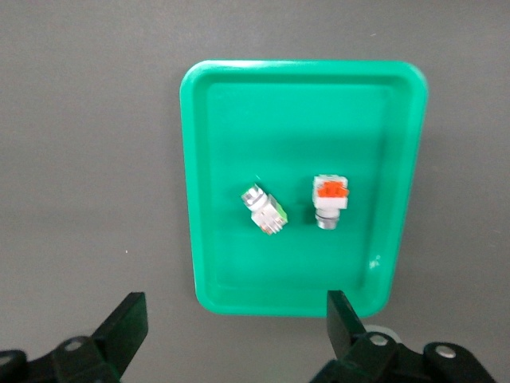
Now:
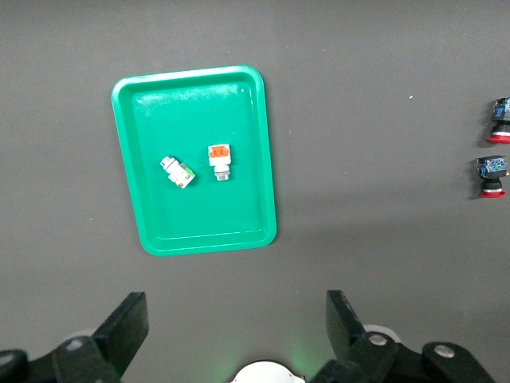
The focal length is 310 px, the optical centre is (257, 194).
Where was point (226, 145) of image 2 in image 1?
[344, 180]
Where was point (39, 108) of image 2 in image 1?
[63, 89]
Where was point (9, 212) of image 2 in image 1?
[14, 230]
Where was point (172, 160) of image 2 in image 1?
[260, 194]
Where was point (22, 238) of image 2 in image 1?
[31, 264]
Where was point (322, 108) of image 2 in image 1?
[494, 140]
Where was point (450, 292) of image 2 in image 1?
out of view
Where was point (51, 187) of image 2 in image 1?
[74, 204]
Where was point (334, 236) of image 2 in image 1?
[455, 309]
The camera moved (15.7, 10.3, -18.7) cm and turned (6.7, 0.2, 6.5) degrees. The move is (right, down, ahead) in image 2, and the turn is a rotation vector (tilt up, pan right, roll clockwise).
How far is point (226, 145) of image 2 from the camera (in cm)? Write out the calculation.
Same point in image 1: (344, 180)
Lens distortion: small
Corrected for the turn = (344, 180) rotated by (-6.7, -0.2, -6.5) degrees = (343, 207)
Disparity in x = 343 − 226 = 117 px
Pixels from centre = 343 − 257 = 86 px
Depth = (focal length × move right − pixels from centre × move ahead) / disparity = (310 × 15.7 − 86 × (-18.7)) / 117 = (4867 − (-1608.2)) / 117 = 6475.2 / 117 = 55.3 cm
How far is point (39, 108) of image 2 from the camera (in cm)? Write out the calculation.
Same point in image 1: (63, 89)
Lens distortion: small
Corrected for the turn = (63, 89) rotated by (-6.7, -0.2, -6.5) degrees = (59, 150)
Disparity in y = 150 − 108 = 42 px
Pixels from centre = 150 − 194 = -44 px
Depth = (focal length × move down − pixels from centre × move ahead) / disparity = (310 × 10.3 − (-44) × (-18.7)) / 42 = (3193 − 822.8) / 42 = 2370.2 / 42 = 56.4 cm
